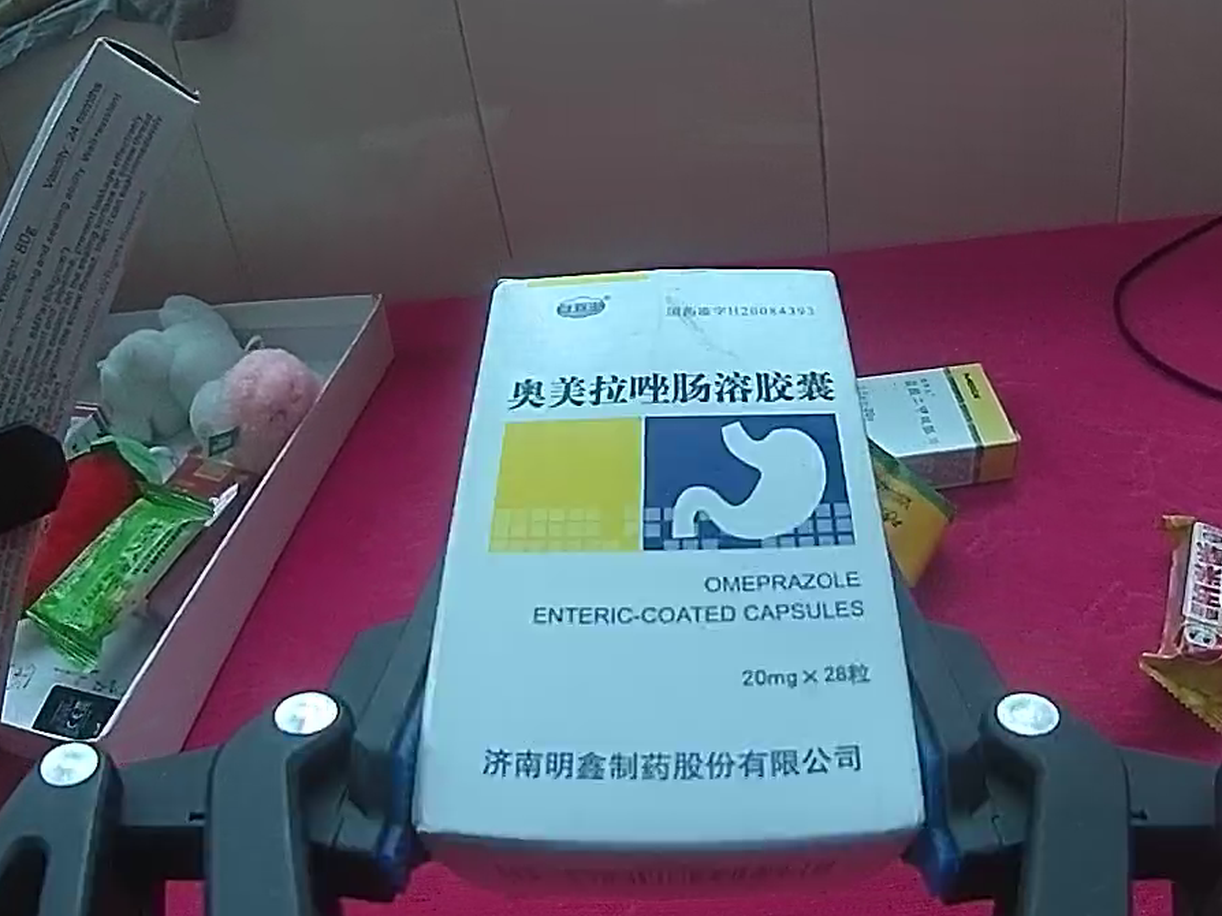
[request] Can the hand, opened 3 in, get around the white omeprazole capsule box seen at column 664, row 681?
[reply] yep
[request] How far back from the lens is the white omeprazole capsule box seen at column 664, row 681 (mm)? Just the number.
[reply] 81
